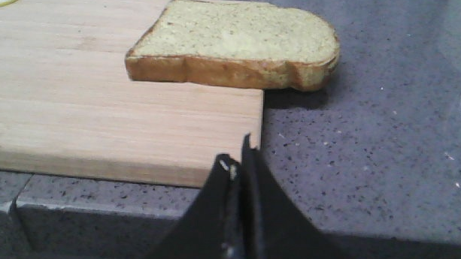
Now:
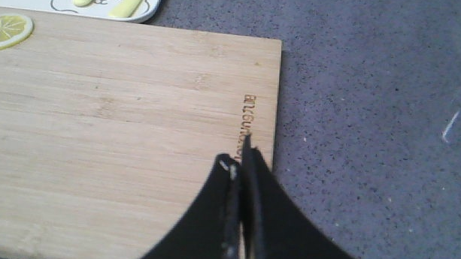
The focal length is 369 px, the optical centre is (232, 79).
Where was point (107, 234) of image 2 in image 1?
[79, 127]
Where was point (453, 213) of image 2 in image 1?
out of view
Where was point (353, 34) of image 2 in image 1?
[339, 7]
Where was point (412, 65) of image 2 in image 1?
[400, 25]
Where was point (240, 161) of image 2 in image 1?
on the gripper
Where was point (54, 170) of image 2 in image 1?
[25, 84]
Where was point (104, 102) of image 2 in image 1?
[85, 40]
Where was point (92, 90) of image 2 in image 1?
[74, 33]
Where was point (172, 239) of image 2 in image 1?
on the gripper
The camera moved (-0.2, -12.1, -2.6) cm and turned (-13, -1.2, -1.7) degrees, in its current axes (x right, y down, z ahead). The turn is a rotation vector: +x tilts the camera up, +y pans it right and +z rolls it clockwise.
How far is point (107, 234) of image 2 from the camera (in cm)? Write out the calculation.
In image 1: (79, 127)
Lens distortion: small
Without the rotation = (79, 127) rotated by (13, 1.2, 1.7) degrees = (88, 38)
Parallax in y = 38 - 234 = -196 px
Pixels from centre = 38 - 79 = -41 px
Depth = (focal length × move down - pixels from centre × move ahead) / parallax = (369 × (-12.1) - (-41) × (-2.6)) / (-196) = (-4464.9 - 106.6) / (-196) = -4571.5 / (-196) = 23.3 cm
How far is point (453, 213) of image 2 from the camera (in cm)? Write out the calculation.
In image 1: out of view, so can't triangulate
Estimated depth ≈ 27.1 cm
